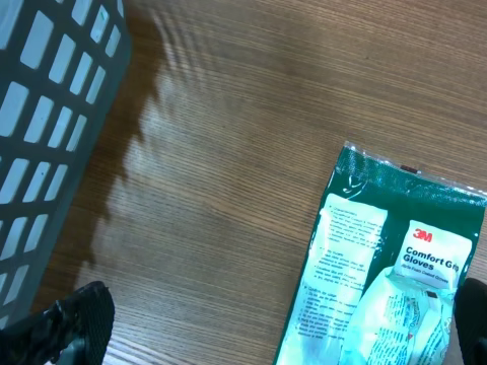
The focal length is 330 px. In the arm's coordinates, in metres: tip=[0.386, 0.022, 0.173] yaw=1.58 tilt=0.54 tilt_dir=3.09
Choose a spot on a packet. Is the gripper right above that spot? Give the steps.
Packet: pixel (393, 242)
Where the gripper would land: (275, 241)
Offset right in the picture ≈ 0.097 m
Offset up in the picture ≈ 0.001 m
Picture right, in the arm's axes = (cos(yaw), sin(yaw)) = (cos(1.58), sin(1.58)) = (-0.009, 1.000)
Picture up, in the arm's axes = (-sin(yaw), cos(yaw)) = (-1.000, -0.009)
Move = offset right × picture right + offset up × picture up = 0.097 × (-0.009, 1.000) + 0.001 × (-1.000, -0.009) = (-0.002, 0.097) m
Target = tip + move = (0.386, 0.022) + (-0.002, 0.097) = (0.384, 0.119) m
Distance to move = √((-0.002)² + 0.097²) = 0.097 m
Lined up (within 0.02 m)? 0.097 ≥ 0.02, so no
